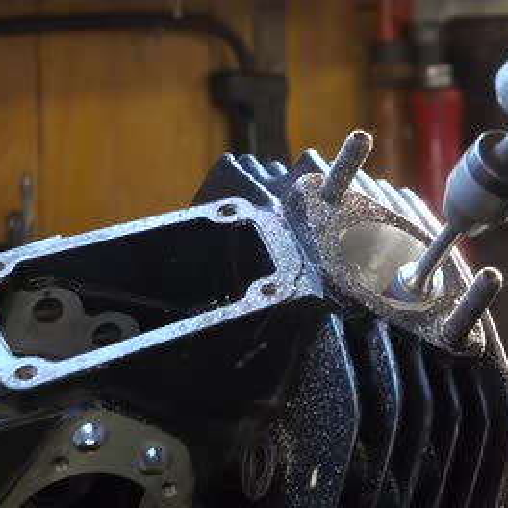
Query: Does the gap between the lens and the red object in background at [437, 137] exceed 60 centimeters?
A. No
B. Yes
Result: B
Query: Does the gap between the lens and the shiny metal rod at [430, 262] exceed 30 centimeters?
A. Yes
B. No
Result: A
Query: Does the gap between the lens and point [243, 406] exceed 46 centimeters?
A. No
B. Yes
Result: B
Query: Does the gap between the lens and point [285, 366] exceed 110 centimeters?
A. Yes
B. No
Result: B
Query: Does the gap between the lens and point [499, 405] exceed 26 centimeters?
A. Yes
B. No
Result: A
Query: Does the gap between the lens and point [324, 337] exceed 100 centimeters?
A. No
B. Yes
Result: A
